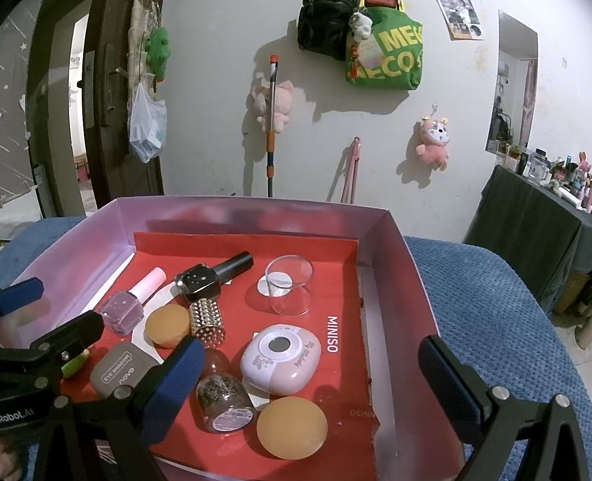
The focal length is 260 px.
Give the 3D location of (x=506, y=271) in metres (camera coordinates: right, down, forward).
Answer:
(0.294, 0.036, 0.275)

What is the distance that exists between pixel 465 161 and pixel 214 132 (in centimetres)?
129.8

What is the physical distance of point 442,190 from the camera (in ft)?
3.930

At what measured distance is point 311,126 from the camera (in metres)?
1.149

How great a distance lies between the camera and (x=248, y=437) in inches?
4.66

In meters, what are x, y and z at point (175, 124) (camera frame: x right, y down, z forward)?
(-0.657, -0.642, 1.210)

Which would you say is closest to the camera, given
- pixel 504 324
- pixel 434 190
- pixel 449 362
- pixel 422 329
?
pixel 449 362

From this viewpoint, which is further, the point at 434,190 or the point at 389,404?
the point at 434,190

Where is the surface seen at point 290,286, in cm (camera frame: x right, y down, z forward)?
(-0.5, 4.1, 22.9)

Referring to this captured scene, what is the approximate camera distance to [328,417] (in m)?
0.130

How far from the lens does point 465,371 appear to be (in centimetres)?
6.7

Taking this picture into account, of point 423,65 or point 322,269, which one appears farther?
point 423,65

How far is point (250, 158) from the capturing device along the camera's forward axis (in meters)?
1.269

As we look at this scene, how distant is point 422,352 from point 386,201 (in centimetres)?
128.0

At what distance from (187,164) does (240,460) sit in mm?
1458

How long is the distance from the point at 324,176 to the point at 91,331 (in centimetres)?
123.9

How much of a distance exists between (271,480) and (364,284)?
0.602 ft

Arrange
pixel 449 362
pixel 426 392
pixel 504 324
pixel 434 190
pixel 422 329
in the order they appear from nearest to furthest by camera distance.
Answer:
pixel 449 362 → pixel 426 392 → pixel 422 329 → pixel 504 324 → pixel 434 190

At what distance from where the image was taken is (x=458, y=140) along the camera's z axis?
1051 millimetres

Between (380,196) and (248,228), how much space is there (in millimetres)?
1137

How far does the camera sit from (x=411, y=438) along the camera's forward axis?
3.86 inches

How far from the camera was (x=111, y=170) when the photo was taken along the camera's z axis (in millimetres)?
632

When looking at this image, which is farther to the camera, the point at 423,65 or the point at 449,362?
the point at 423,65
